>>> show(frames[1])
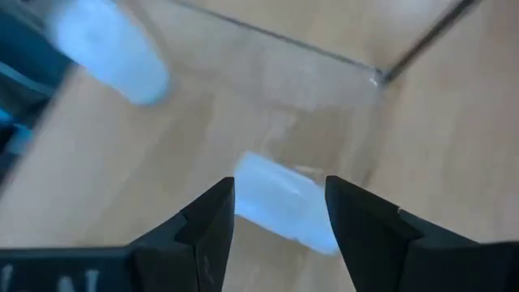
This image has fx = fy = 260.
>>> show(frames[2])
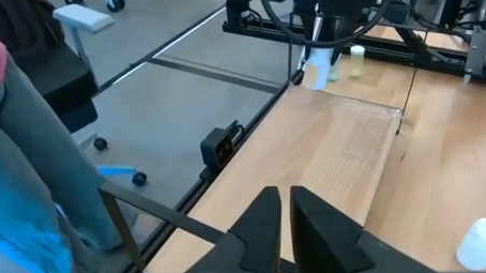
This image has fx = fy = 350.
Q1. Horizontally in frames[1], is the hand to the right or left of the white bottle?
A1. right

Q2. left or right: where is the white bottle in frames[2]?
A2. right

